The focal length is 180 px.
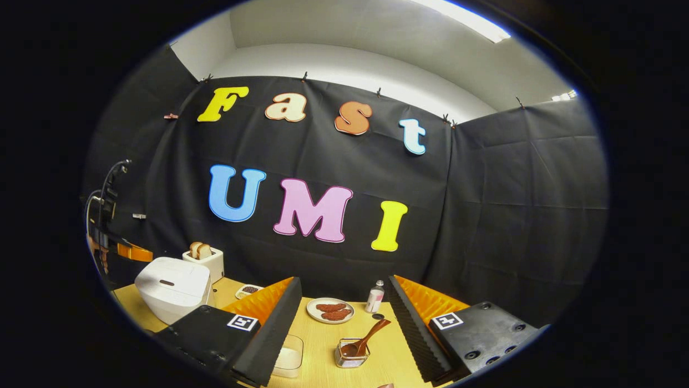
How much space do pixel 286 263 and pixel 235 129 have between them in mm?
864

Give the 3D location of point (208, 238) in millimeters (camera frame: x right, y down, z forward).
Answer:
(-727, 266, 724)

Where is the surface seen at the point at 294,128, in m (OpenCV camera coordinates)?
(-0.275, -0.411, 0.899)

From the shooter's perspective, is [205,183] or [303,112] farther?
[303,112]

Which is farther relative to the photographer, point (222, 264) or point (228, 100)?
point (228, 100)

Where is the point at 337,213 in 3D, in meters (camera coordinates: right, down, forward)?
(-0.037, 0.113, 0.885)

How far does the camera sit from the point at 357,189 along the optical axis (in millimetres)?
919

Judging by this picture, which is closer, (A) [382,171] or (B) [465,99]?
(A) [382,171]

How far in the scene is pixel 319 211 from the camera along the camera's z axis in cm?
87.4

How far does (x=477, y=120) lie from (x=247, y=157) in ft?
4.797

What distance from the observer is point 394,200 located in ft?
3.107

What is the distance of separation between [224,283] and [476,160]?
1.578 meters

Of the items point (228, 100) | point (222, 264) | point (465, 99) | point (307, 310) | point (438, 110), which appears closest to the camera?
point (307, 310)

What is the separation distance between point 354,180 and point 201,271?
2.733ft

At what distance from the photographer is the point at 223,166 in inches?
30.55

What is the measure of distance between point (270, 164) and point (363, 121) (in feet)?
1.952

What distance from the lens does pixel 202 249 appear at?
0.561 meters

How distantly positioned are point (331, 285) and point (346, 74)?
5.294 feet

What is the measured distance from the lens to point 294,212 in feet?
2.819

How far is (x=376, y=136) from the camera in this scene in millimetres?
983

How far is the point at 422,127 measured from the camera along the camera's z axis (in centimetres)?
105.6

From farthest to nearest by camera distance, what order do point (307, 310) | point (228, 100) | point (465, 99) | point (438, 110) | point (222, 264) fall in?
1. point (465, 99)
2. point (438, 110)
3. point (228, 100)
4. point (222, 264)
5. point (307, 310)

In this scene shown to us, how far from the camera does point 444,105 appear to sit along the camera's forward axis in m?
1.221
